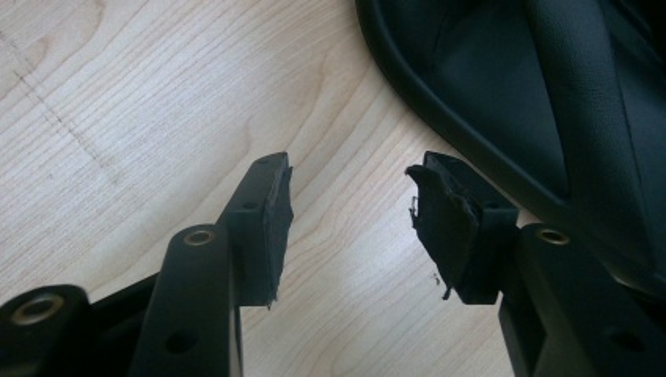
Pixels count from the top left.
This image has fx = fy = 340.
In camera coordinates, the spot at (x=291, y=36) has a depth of 7 in.
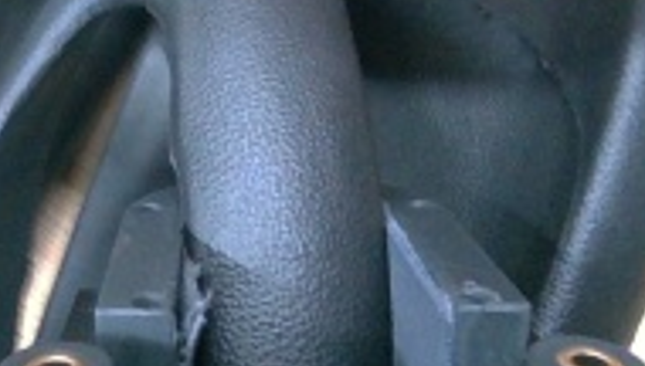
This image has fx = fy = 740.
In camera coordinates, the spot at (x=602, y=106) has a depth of 4 in.
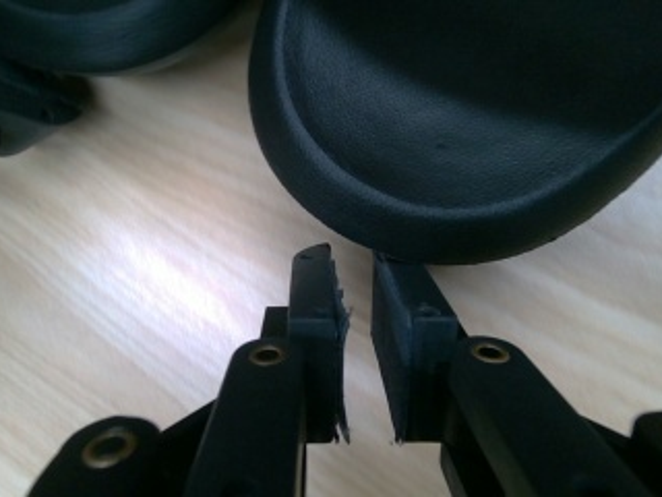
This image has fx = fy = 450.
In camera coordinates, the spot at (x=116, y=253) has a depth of 5 in.
